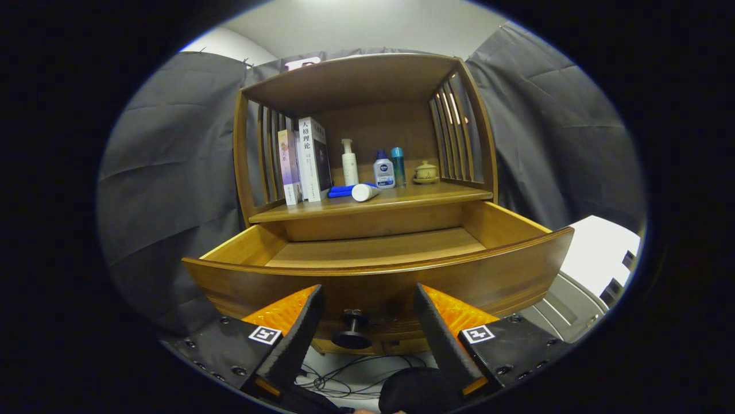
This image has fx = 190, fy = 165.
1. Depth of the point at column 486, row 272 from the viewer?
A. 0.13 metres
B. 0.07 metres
A
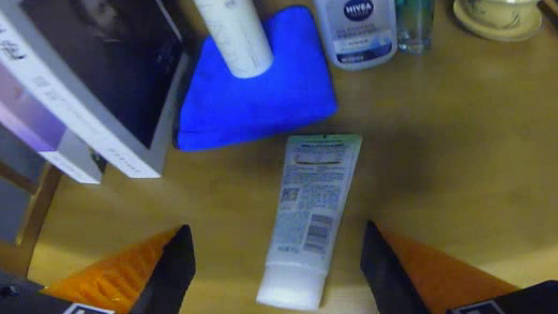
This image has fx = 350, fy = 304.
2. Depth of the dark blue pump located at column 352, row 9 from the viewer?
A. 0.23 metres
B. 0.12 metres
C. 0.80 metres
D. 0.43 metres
A
